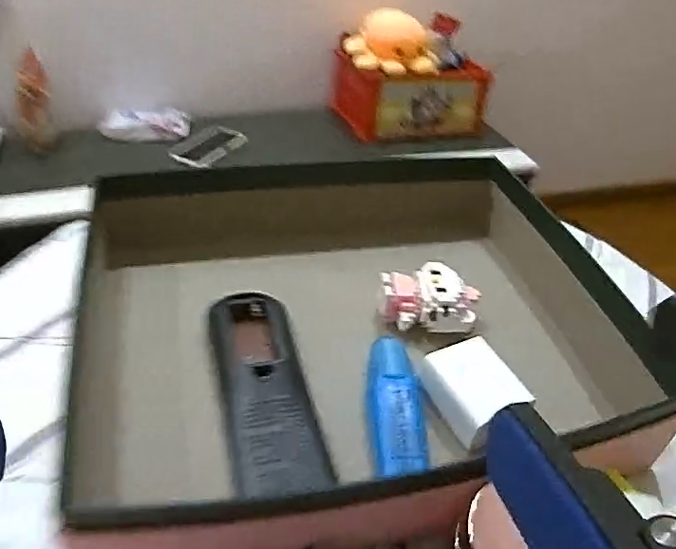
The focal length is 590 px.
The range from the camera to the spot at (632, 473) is 26.3 cm.
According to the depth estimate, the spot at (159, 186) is 34.9 cm from the camera.
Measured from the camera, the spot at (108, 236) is 34.7 cm away.
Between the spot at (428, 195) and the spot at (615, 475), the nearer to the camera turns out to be the spot at (615, 475).
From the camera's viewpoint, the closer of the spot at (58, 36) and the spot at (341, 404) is the spot at (341, 404).
